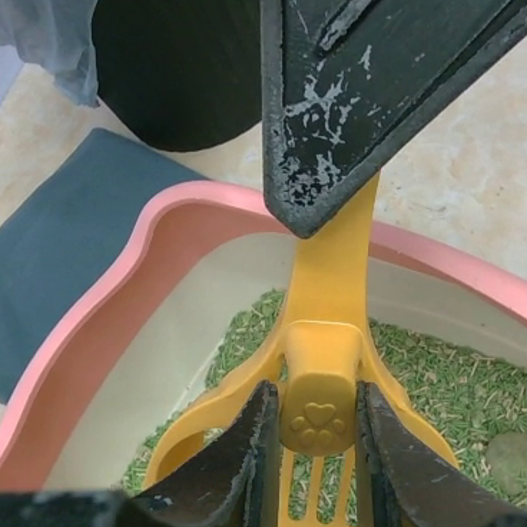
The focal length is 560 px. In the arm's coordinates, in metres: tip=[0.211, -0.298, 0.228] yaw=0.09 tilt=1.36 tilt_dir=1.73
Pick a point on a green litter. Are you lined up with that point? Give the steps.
Green litter: pixel (477, 397)
Where the gripper would land, going straight down: (321, 397)
Gap right in the image ≈ 0.031 m
Gap up in the image ≈ 0.065 m
Image right, in the arm's axes = (cos(yaw), sin(yaw)) = (cos(0.09), sin(0.09)) = (0.996, 0.090)
Image up, in the arm's axes = (-sin(yaw), cos(yaw)) = (-0.090, 0.996)
Move = gap right · image right + gap up · image up = 0.031 · (0.996, 0.090) + 0.065 · (-0.090, 0.996) = (0.025, 0.068) m
Goal = tip + move = (0.211, -0.298) + (0.025, 0.068) = (0.236, -0.230) m
Length of the move = √(0.025² + 0.068²) = 0.072 m
Lined up (within 0.02 m)? 0.072 ≥ 0.02, so no
